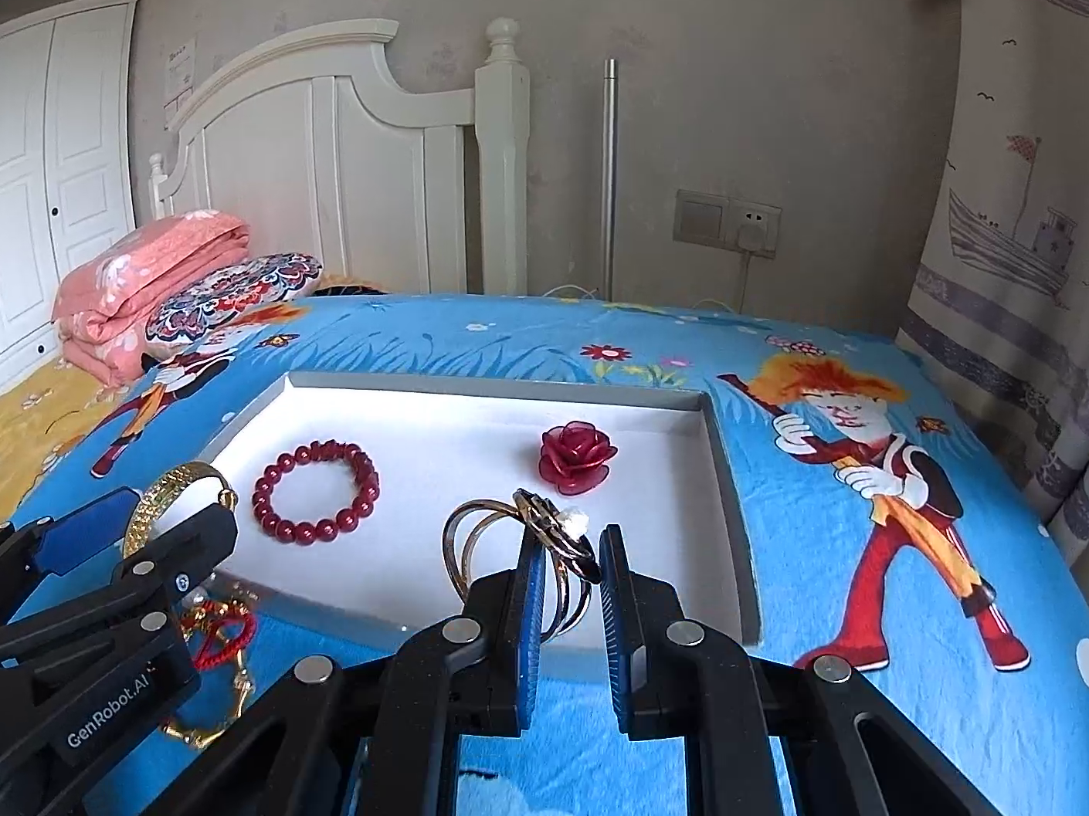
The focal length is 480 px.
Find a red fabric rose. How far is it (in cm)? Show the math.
Location: (575, 452)
Edge pixels: (545, 432), (603, 480)
Apparent size = sqrt((603 - 545)**2 + (480 - 432)**2) = 75 px
True size ~ 4.0 cm
Distance from the camera = focal length * true size / apparent size = 480 * 4.0 / 75 = 25.6 cm
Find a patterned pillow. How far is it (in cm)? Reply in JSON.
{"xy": [228, 292], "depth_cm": 64.0}
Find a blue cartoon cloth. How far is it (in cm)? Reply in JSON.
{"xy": [958, 567], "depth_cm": 19.7}
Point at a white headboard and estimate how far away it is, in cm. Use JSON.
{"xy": [301, 139], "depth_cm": 83.6}
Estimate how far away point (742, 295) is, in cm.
76.6
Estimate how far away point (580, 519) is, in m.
0.118
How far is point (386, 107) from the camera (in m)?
0.742
